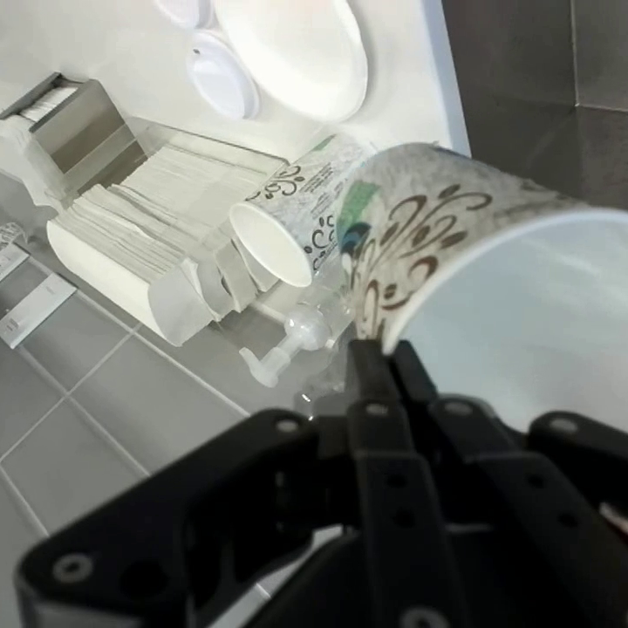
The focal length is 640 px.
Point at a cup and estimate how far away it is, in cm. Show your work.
Location: (281, 219)
Edge pixels: (258, 261), (349, 137)
Span in the image = √((349 - 258)² + (261 - 137)²) = 154 px
Actual span ≈ 12.4 cm
Depth = focal length × actual span / span in the image = 640 × 12.4 / 154 = 51.5 cm
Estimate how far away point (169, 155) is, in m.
0.768
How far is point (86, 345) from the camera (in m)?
0.762
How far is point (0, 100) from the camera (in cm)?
113.1
